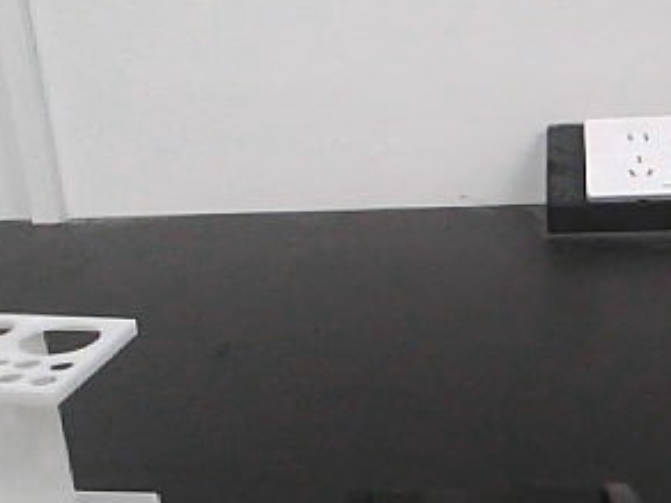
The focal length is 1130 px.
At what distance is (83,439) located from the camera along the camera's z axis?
58.2 cm

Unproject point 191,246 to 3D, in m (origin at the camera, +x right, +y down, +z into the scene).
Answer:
(-0.107, -0.003, 0.889)

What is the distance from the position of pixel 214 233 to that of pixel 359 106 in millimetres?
156

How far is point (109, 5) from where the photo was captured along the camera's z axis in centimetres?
95.1

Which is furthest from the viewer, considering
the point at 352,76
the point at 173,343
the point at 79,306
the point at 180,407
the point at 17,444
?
the point at 352,76

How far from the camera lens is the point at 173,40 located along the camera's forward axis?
95.1 centimetres

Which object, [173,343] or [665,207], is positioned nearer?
[173,343]

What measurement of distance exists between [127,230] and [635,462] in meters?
0.553

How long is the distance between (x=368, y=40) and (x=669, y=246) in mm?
299

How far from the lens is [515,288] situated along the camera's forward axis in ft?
2.410

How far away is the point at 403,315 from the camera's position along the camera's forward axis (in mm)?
699

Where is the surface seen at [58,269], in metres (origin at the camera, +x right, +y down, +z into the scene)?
(-0.196, 0.014, 0.856)

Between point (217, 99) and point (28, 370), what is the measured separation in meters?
0.533

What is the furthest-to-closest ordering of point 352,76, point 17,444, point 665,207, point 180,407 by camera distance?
point 352,76 > point 665,207 > point 180,407 > point 17,444

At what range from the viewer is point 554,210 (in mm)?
878

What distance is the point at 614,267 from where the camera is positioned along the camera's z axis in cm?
75.8

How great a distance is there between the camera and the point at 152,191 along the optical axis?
99.6cm

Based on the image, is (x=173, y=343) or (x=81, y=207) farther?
(x=81, y=207)

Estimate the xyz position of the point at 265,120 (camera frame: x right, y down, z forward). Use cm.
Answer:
(-5.6, -10.8, 96.1)

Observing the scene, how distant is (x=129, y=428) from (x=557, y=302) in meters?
0.272

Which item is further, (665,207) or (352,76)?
(352,76)

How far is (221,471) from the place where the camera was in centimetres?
52.8

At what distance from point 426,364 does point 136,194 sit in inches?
17.56
